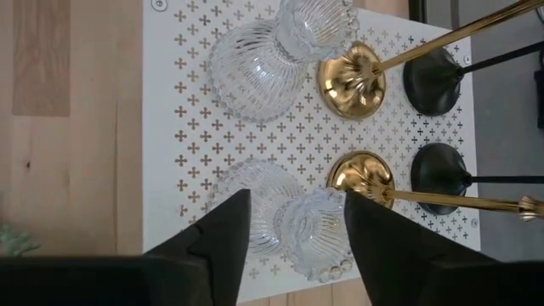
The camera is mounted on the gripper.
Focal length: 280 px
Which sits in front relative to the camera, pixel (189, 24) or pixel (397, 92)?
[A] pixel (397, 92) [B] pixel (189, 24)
B
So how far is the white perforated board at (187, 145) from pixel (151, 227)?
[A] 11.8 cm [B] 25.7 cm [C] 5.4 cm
C
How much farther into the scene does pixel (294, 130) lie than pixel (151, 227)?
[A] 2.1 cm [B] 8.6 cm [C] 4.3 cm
C
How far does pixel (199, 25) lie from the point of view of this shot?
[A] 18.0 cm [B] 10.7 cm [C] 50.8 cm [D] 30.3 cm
A
